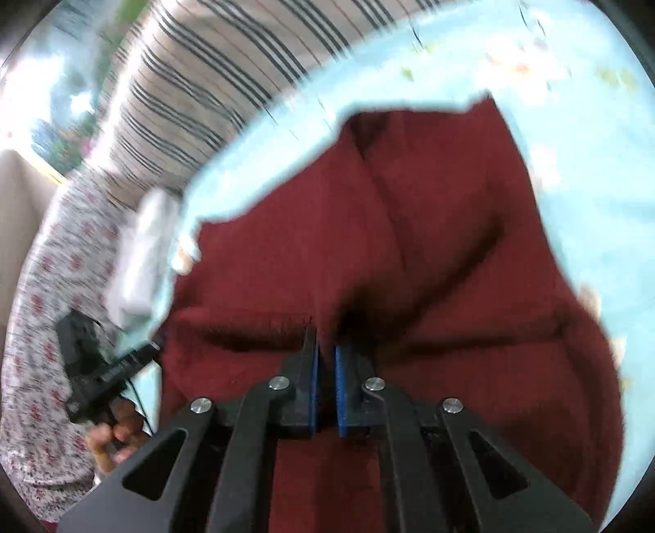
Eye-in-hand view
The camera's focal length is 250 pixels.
Relative to the camera, is the spot at pixel (139, 274) farther off than the spot at pixel (461, 174)? Answer yes or no. -> Yes.
Relative to the camera, is the spot at pixel (312, 367) farther off than the spot at pixel (263, 64)? Answer yes or no. -> No.
Relative to the camera, is the spot at pixel (143, 247) farther off than the spot at pixel (392, 185)? Answer yes or no. -> Yes.
Camera distance of the spot at pixel (423, 109)? Tell me briefly. -> The distance from the camera to the spot at pixel (423, 109) is 18.6 cm.
